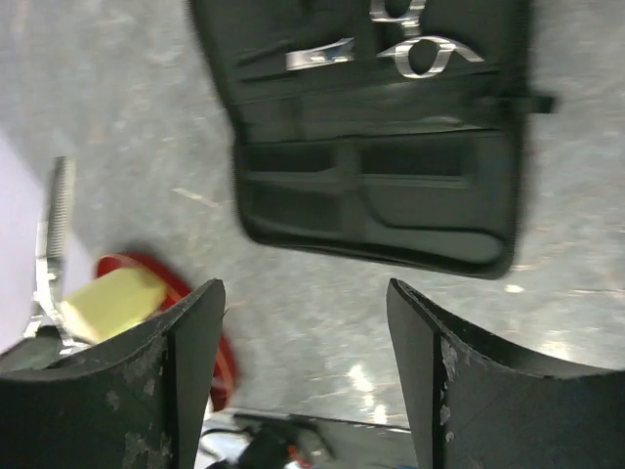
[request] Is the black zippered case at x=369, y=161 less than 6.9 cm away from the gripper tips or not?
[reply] no
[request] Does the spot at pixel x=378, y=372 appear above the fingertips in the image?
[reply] no
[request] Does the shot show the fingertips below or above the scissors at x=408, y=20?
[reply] below
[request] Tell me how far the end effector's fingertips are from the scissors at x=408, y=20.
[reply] 15.9 cm
